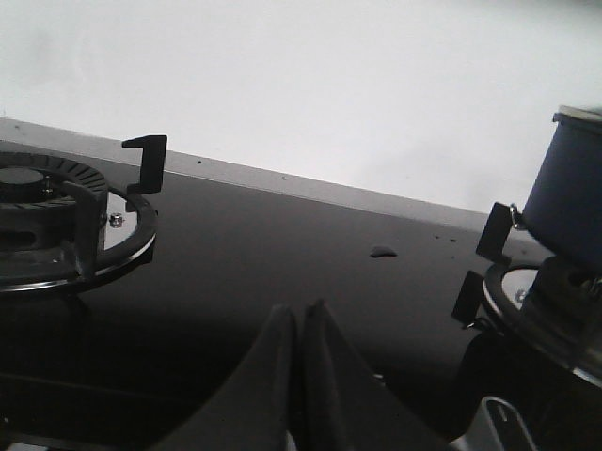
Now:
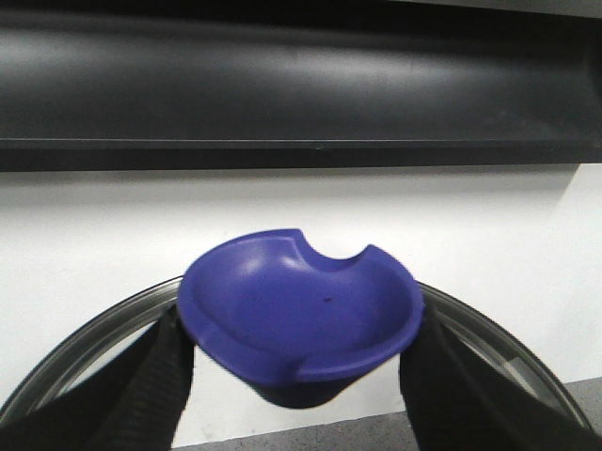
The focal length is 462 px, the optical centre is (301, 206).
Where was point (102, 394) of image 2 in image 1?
on the gripper
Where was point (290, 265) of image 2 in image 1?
out of view
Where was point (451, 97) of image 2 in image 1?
out of view
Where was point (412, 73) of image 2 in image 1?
out of view
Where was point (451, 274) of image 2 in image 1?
[577, 89]
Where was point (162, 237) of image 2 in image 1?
out of view
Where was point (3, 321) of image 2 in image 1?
[229, 15]
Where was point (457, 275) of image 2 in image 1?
[581, 92]
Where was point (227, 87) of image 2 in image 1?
out of view
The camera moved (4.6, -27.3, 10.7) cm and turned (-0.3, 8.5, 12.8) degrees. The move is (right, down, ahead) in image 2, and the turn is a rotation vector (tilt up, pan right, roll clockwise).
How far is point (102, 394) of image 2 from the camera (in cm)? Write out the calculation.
Same point in image 1: it moves with the camera, so can't triangulate
Depth by eye ≈ 7.3 cm
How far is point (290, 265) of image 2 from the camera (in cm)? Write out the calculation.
Same point in image 1: out of view, so can't triangulate
Depth by eye ≈ 13.0 cm
